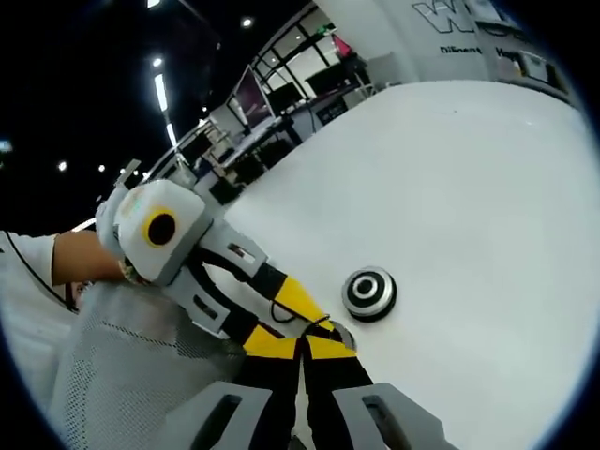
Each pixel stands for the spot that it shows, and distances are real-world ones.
Straight-line distance, point (179, 277) to point (312, 355): 4.8 inches.
Point (371, 363) appears at a camera distance of 4.6 inches.
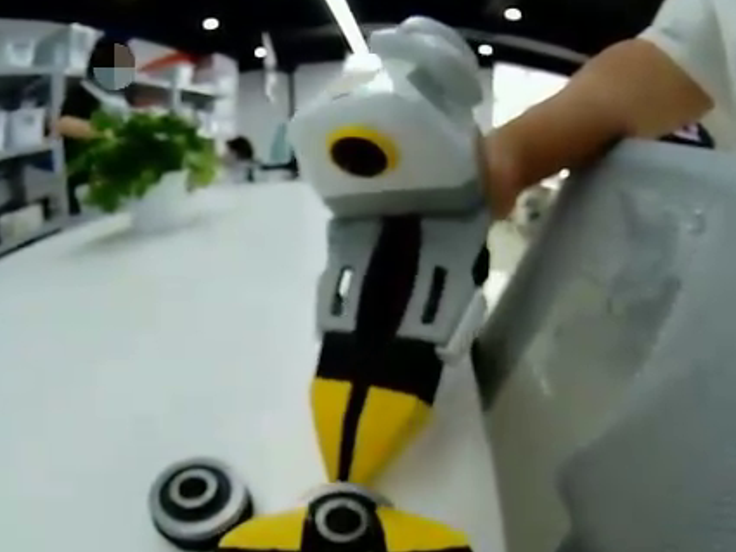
Straight-line distance, point (619, 333) to point (180, 518): 9.0 inches.
Point (290, 391) appears at a camera distance of 8.5 inches.
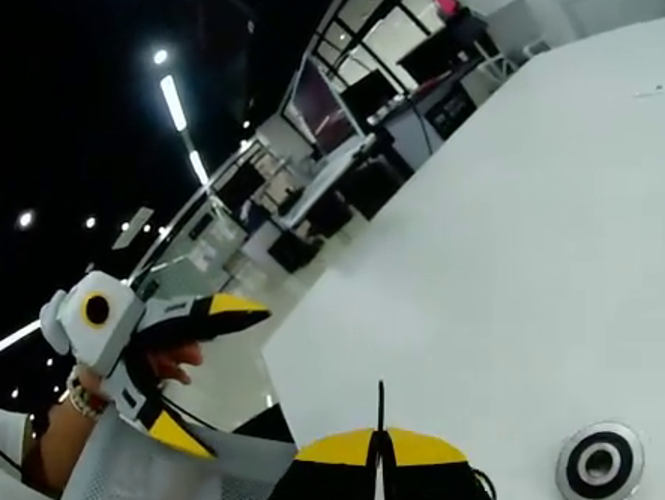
Straight-line distance, point (596, 152) to point (329, 86): 20.4 inches.
Point (377, 262) appears at a camera distance of 17.5 inches.
